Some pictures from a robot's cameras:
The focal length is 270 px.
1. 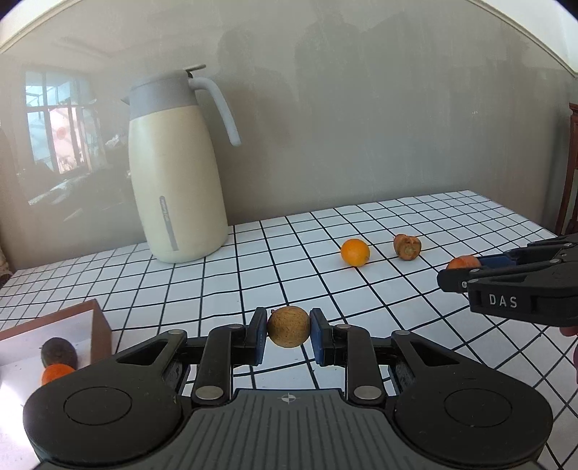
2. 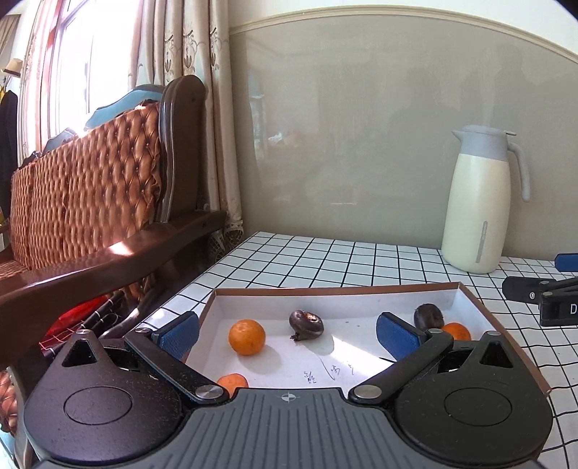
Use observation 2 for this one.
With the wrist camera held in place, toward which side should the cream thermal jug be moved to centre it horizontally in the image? Left
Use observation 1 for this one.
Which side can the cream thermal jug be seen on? Left
